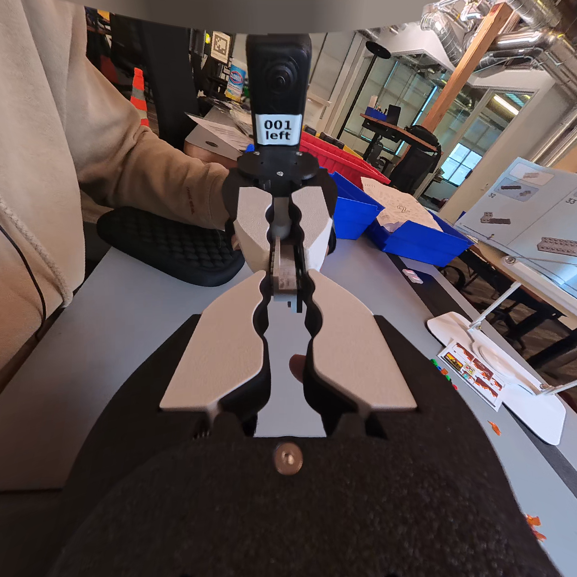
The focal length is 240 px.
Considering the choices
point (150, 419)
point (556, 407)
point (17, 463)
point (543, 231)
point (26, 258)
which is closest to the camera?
point (150, 419)

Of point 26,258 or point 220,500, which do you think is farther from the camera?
point 26,258

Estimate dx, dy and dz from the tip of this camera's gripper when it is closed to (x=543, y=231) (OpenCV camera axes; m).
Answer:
(0.365, -0.074, 0.202)

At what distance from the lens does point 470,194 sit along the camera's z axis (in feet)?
14.884

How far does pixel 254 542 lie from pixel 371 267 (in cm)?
55.5

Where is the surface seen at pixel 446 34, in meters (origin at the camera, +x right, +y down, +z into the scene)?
(2.513, -4.030, 3.844)

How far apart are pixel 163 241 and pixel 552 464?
0.570 metres

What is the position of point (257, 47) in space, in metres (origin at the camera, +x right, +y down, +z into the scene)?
(-0.020, -0.156, 0.157)

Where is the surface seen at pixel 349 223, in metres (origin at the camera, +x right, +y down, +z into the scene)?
(0.143, -0.153, 0.571)

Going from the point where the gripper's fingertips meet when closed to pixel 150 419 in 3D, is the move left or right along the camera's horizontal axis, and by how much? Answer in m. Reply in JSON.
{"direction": "left", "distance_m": 0.034}

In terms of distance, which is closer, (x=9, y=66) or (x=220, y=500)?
(x=220, y=500)

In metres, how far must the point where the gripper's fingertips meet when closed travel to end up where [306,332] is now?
0.185

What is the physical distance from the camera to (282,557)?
0.038 meters

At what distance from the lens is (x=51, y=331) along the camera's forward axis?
200mm

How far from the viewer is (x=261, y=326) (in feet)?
0.331

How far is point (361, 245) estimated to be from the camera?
2.080ft

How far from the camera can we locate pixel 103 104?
25.8 centimetres

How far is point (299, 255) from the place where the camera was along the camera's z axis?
164mm

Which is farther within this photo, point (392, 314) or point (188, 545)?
point (392, 314)

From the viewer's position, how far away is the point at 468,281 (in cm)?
308.2

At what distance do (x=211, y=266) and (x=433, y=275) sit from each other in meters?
0.622

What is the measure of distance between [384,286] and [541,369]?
266.4 cm

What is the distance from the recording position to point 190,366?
7.4cm

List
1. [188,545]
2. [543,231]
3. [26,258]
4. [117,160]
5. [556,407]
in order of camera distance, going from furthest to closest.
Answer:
[556,407] > [543,231] > [117,160] > [26,258] > [188,545]

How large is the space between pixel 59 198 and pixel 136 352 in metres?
0.144

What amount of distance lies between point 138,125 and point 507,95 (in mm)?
6660

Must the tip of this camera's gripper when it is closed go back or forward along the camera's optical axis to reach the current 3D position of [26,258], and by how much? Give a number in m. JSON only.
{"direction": "forward", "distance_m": 0.028}
